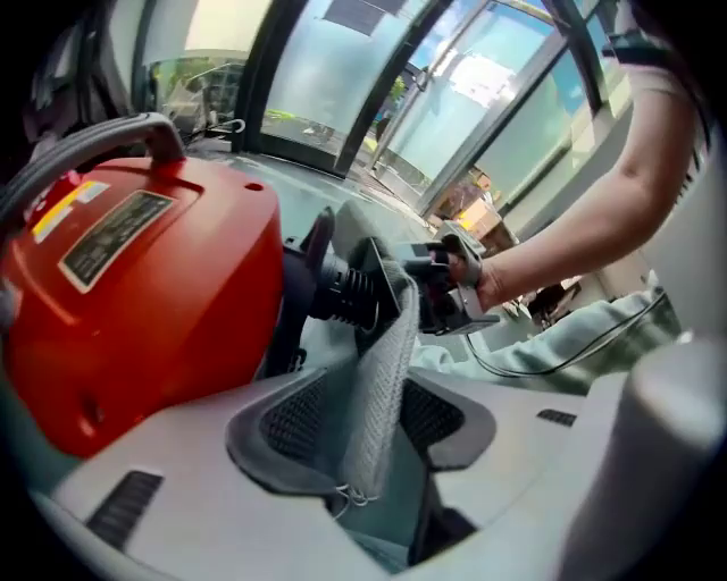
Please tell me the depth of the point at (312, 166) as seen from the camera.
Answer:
approx. 1.128 m
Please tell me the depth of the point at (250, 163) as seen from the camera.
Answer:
approx. 0.840 m
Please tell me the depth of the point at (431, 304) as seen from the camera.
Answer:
approx. 0.208 m
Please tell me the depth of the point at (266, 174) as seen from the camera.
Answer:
approx. 0.846 m
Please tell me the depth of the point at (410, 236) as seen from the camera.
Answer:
approx. 1.236 m
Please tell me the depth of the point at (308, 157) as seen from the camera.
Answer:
approx. 1.063 m
